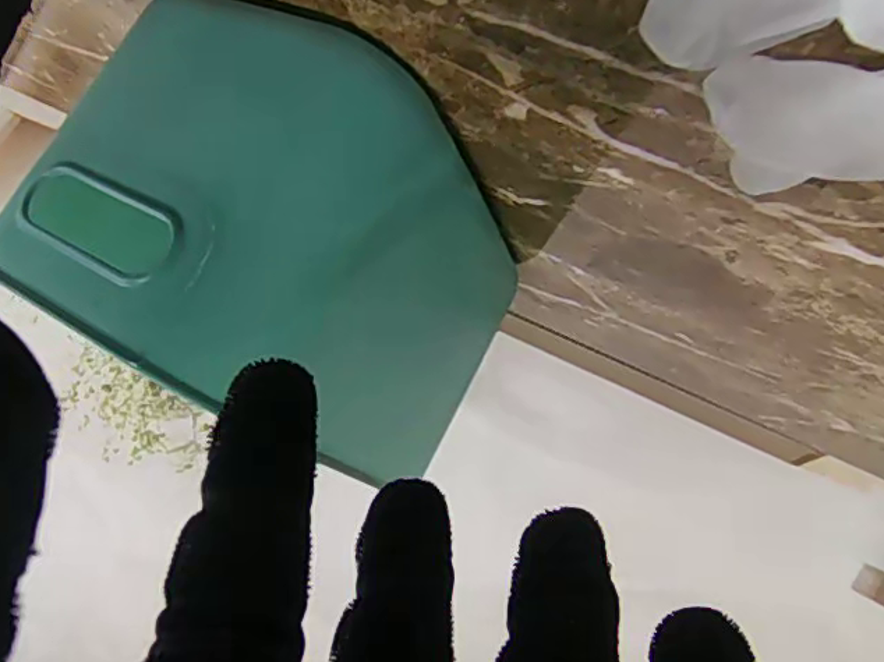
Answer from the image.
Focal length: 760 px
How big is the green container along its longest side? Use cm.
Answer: 23.7 cm
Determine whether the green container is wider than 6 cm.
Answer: yes
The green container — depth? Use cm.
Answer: 26.3 cm
